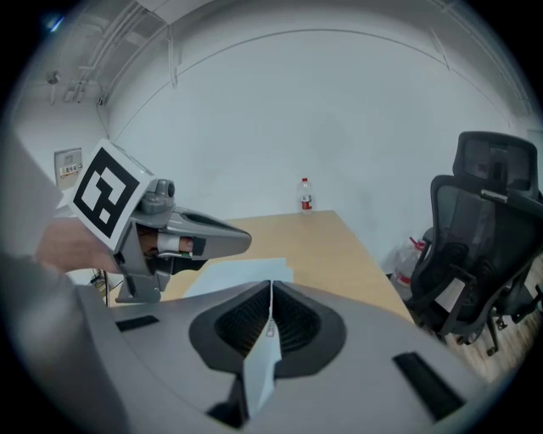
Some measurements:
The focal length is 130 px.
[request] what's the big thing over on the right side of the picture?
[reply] a black mesh office chair
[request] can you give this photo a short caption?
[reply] robot gripper view holding something pale blue
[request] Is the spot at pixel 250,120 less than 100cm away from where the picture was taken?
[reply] Yes.
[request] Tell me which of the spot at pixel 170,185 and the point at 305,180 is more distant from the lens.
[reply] The point at 305,180.
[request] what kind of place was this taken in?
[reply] it's an indoor room with plain white walls, a bit like an office or lab.
